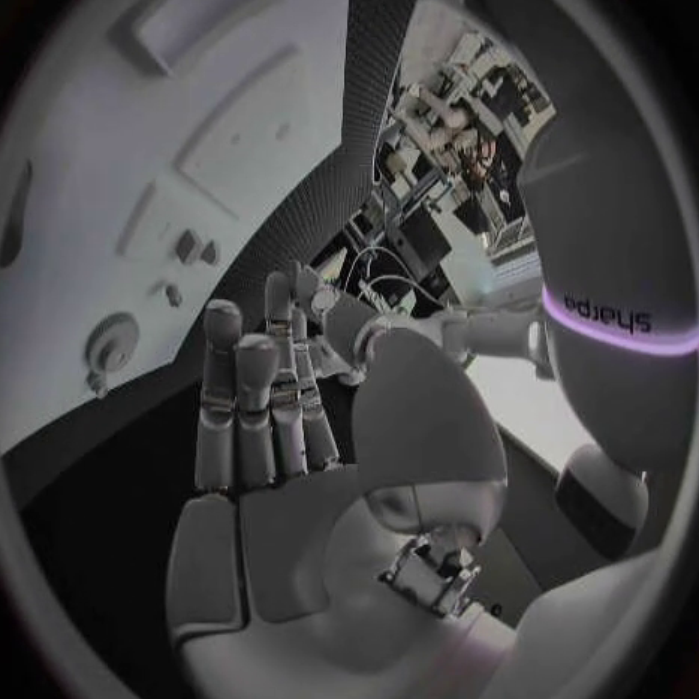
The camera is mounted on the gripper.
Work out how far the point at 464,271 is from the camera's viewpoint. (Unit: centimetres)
About 287.6 centimetres.

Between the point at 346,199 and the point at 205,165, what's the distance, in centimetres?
It comes to 38.6 centimetres.

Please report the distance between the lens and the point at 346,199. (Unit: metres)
Somewhere near 0.436 metres.

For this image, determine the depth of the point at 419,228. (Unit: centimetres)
112.4 centimetres, roughly.

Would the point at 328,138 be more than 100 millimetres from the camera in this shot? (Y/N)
Y

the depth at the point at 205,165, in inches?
About 4.2 inches.

